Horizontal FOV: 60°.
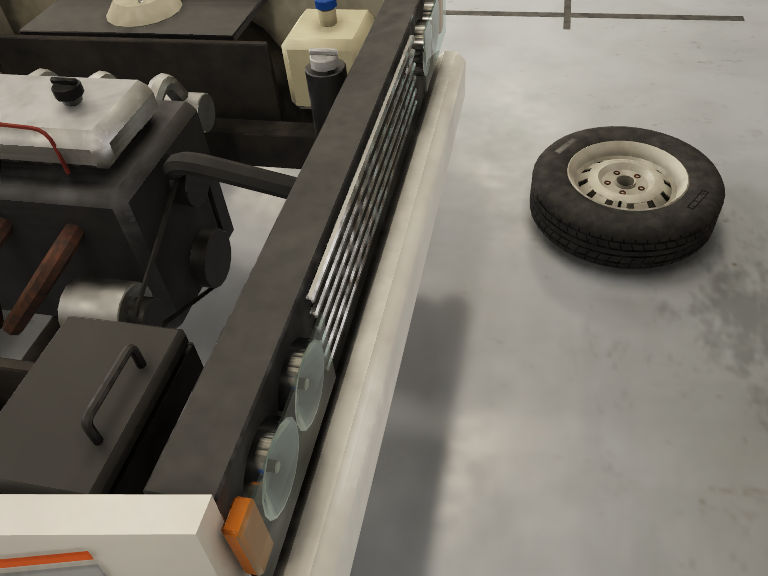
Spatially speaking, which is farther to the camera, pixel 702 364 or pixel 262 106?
pixel 702 364

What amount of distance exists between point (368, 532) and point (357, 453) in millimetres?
711

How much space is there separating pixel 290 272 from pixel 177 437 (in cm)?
26.4

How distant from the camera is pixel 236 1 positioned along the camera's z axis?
174.0cm

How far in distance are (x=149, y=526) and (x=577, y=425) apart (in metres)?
1.33

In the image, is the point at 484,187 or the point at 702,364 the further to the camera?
the point at 484,187

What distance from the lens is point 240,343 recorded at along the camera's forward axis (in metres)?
0.79

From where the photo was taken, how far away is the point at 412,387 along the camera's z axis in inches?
72.69

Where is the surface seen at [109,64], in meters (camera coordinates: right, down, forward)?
(-0.710, -0.578, 1.704)

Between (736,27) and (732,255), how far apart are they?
1.67m

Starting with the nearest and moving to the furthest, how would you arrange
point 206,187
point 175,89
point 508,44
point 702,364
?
point 206,187 → point 175,89 → point 702,364 → point 508,44

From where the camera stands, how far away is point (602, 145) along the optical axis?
230.4 cm

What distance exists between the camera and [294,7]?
1798mm

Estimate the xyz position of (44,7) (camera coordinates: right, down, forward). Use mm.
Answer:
(-1026, -847, 1989)

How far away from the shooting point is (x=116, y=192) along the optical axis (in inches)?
44.62

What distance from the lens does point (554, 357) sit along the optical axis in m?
1.88

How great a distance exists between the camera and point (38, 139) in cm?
114.4

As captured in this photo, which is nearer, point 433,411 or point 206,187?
point 206,187

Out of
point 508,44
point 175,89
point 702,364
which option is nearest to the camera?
point 175,89

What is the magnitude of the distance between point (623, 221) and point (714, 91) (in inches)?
47.67

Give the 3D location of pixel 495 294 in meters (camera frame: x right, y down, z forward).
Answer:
(0.350, 0.020, 2.070)

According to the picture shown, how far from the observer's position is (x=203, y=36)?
5.289 ft

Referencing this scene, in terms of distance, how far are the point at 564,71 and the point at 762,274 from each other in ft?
4.55
